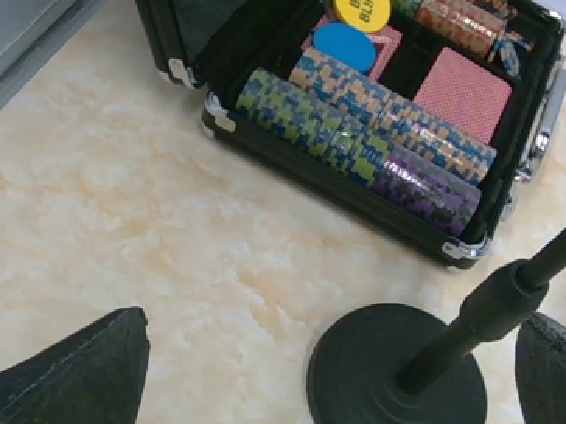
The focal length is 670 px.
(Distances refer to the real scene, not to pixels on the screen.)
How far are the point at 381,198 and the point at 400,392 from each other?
0.12 metres

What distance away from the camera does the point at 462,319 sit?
30.3cm

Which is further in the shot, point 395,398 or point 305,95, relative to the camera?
point 305,95

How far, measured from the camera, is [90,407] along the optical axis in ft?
0.38

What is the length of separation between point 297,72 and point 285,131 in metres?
0.05

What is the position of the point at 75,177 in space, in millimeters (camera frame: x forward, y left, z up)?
(425, 127, 21)

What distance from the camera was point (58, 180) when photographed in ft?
1.38

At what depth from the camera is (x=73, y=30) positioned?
496 mm

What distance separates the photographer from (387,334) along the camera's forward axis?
0.40m

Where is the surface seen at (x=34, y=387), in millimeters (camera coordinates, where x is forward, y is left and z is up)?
(99, 36, -26)

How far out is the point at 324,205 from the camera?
460 mm

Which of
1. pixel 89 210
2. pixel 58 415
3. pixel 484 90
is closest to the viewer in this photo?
pixel 58 415

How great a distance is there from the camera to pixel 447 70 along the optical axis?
536 mm

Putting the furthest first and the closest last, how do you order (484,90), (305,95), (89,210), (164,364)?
1. (484,90)
2. (305,95)
3. (89,210)
4. (164,364)

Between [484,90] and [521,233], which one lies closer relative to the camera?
[521,233]

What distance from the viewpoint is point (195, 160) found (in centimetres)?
45.4

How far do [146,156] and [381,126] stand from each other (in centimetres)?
15.9

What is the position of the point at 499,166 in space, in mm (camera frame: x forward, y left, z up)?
(468, -154, 32)

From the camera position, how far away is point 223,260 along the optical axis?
0.42 m

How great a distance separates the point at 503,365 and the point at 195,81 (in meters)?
0.27

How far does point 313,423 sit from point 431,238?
141 mm

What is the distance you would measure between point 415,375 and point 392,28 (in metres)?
0.31
